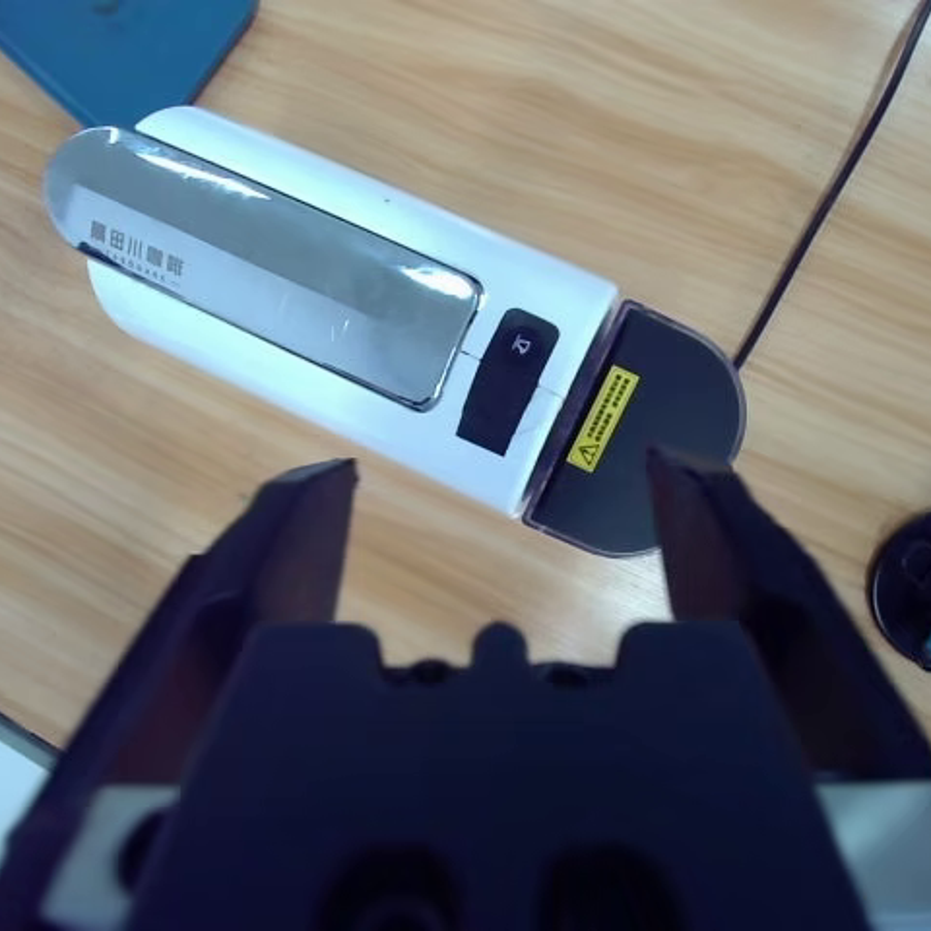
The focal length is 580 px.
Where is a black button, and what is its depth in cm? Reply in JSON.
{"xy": [511, 369], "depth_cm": 19.3}
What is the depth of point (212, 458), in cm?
44.9
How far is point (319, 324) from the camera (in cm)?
20.3
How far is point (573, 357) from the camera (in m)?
0.19
